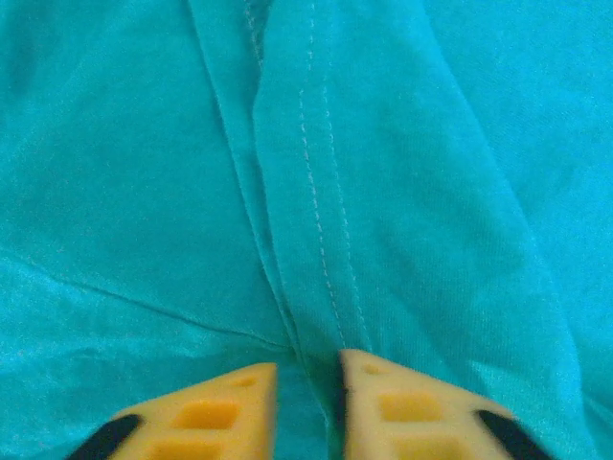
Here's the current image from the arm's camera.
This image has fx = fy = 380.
**I want to know how far the surface at (x=297, y=66) is from the surface at (x=63, y=28). A rough figure will do.**
5 centimetres

**From this vantage point, how far off is the surface at (x=415, y=269)? A rough figure will do.**
9 centimetres

**Check whether the distance from the camera to the surface at (x=63, y=28) exceeds 17 centimetres.**
no

**What's the camera depth reading for the surface at (x=369, y=126)? A rough figure will do.**
9 centimetres

**does the camera sit more than 5 centimetres from the surface at (x=297, y=66)**
yes

**Please report the distance between the lens and the surface at (x=58, y=418). A rough figure will do.**
9 centimetres

